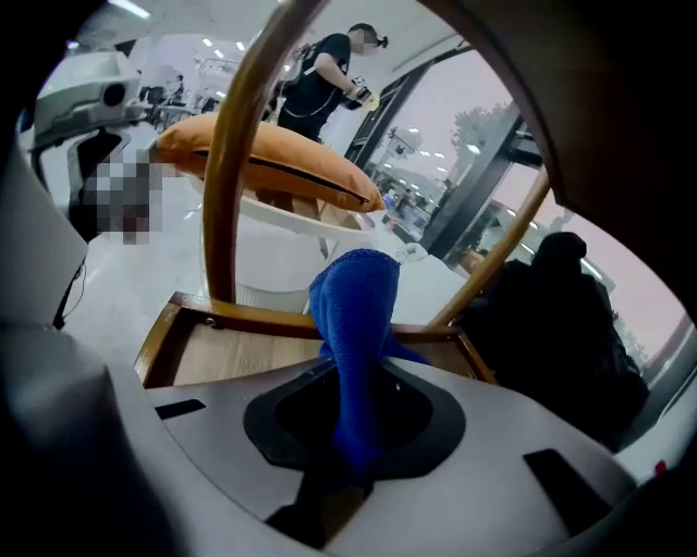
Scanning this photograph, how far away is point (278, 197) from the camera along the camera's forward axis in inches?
12.49

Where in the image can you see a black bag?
(554, 316)

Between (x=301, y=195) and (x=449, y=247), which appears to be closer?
(x=301, y=195)

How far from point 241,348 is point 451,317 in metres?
0.212

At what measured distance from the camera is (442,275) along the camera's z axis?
39.7 centimetres

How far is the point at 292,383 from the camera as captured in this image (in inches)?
2.59

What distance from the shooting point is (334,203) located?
0.402 m

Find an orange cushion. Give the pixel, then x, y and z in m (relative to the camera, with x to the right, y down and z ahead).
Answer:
(271, 164), at (-0.139, -0.192, 0.229)

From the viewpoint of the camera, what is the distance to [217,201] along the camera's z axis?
61 millimetres

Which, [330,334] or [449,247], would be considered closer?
[330,334]

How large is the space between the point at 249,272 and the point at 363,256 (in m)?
0.463

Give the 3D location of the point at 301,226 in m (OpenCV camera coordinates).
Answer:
(-0.093, -0.091, 0.275)

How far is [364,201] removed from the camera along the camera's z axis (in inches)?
17.11

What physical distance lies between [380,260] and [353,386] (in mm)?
79

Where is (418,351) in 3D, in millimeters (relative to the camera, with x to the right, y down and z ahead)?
(67, 76, 156)

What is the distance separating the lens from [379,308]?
0.097 metres

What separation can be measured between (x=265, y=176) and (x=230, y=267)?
24.7 cm

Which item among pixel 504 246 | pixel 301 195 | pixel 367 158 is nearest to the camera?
pixel 504 246

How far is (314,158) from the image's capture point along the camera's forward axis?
0.281 m
